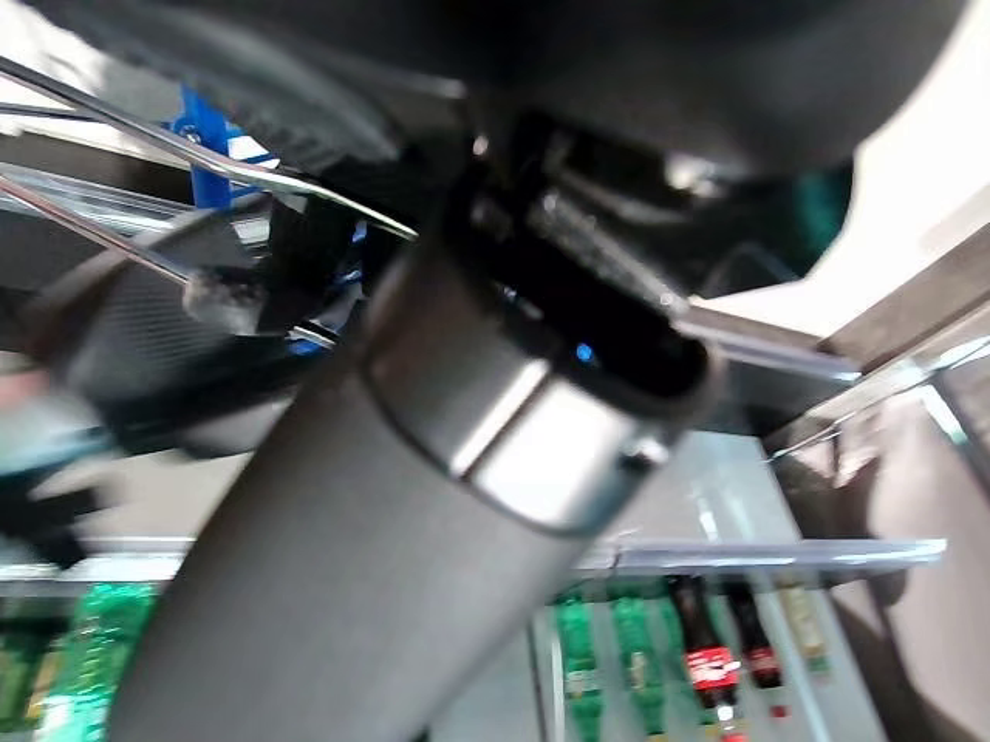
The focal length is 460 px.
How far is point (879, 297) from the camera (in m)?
1.063
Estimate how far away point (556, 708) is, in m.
0.745
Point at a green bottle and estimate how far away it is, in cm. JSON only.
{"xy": [582, 688], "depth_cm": 73.4}
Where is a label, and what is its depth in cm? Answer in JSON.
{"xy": [713, 668], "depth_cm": 62.2}
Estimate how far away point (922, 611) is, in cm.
107.6
